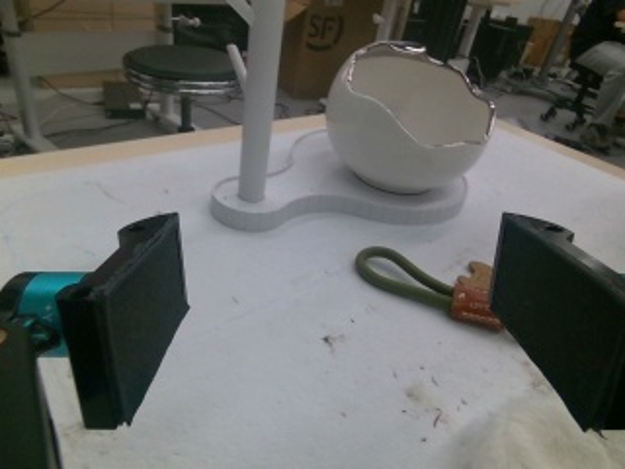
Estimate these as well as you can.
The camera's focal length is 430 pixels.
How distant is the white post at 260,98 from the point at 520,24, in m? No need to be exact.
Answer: My estimate is 4.39 m.
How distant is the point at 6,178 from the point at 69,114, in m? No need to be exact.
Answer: My estimate is 1.96 m.
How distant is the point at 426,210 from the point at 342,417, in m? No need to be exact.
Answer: My estimate is 0.20 m.
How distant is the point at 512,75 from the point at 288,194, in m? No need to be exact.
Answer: My estimate is 4.40 m.
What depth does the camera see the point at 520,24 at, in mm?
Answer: Looks like 3810 mm.
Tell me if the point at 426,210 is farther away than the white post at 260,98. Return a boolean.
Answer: True
